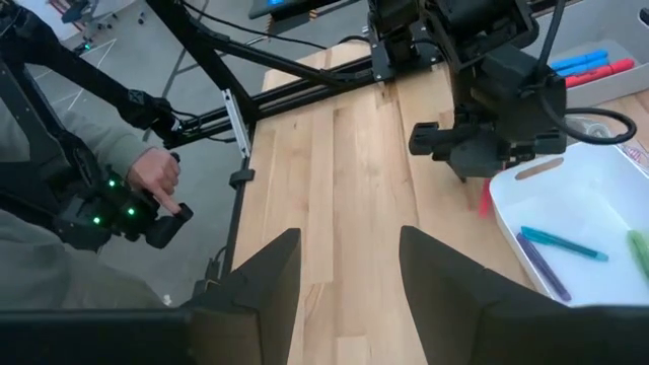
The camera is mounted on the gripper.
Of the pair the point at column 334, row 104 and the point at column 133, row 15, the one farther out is the point at column 133, row 15.
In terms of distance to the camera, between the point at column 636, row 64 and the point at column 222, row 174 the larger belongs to the point at column 222, row 174.
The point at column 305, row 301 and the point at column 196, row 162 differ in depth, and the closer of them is the point at column 305, row 301.
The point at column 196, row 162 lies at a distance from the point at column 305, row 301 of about 1.97 m.
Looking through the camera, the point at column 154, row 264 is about 1.89 m away.
